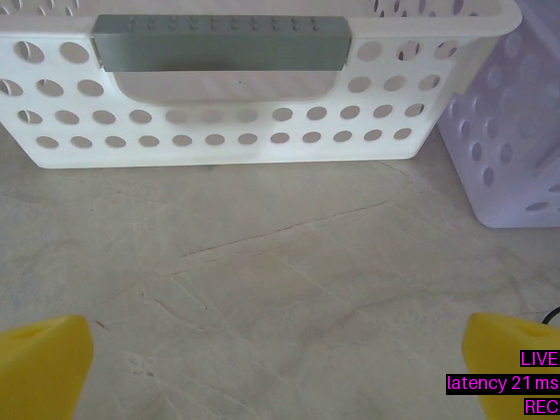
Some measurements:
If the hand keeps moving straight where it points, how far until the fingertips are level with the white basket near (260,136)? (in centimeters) 9.5 centimeters.
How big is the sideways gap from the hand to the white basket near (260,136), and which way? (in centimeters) Left by 0.6 centimeters.
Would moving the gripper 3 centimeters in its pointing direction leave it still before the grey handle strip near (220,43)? Yes.
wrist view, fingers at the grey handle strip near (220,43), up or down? Up.
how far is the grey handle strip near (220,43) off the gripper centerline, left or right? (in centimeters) Left by 1.7 centimeters.
